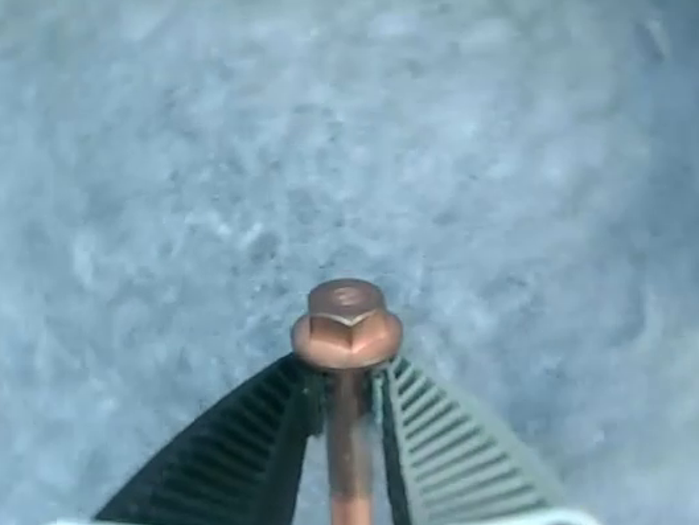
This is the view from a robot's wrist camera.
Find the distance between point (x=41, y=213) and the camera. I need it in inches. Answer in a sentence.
The range from the camera to point (x=41, y=213) is 5.2 in.
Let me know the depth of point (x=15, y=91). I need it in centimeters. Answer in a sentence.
Point (x=15, y=91) has a depth from the camera of 12.4 cm.
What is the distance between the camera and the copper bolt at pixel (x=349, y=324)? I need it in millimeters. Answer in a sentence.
In camera coordinates, the copper bolt at pixel (x=349, y=324) has a depth of 112 mm.
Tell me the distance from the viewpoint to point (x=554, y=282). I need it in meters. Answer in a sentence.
From the lens, point (x=554, y=282) is about 0.134 m away.
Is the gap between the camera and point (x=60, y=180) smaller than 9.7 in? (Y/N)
Y
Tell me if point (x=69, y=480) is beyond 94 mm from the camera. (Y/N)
Y
